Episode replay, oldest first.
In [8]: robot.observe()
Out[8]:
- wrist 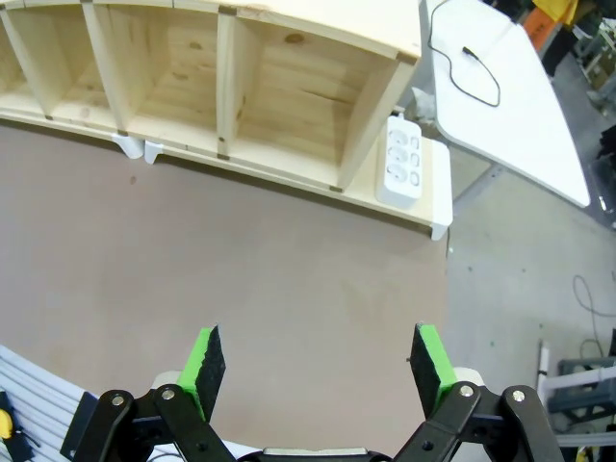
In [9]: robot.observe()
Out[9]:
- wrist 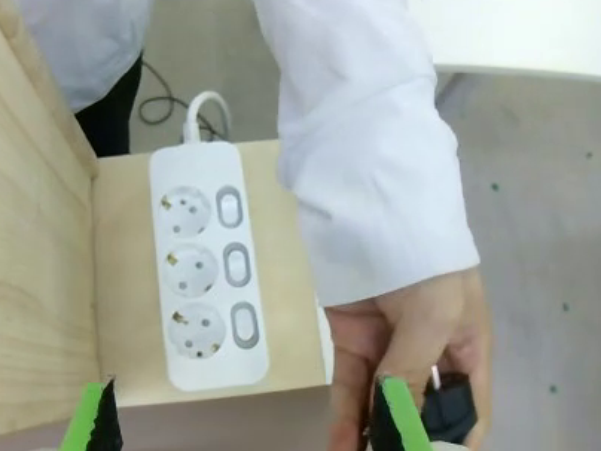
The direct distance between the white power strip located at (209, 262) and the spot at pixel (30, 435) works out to 22.1 cm.
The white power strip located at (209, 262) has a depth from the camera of 36.1 cm.
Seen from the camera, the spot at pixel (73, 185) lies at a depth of 34.2 cm.
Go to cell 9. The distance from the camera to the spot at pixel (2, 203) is 20.7 cm.
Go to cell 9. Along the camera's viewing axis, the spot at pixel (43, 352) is 24.6 cm out.
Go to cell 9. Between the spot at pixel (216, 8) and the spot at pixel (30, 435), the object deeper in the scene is the spot at pixel (216, 8).
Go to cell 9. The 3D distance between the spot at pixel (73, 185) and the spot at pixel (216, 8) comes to 144.7 cm.
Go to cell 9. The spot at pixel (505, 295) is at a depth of 144.2 cm.
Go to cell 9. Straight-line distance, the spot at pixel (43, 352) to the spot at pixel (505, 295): 139.7 cm.
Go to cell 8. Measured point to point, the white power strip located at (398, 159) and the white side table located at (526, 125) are 65.8 cm apart.
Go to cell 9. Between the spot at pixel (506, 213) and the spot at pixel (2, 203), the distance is 149.7 cm.
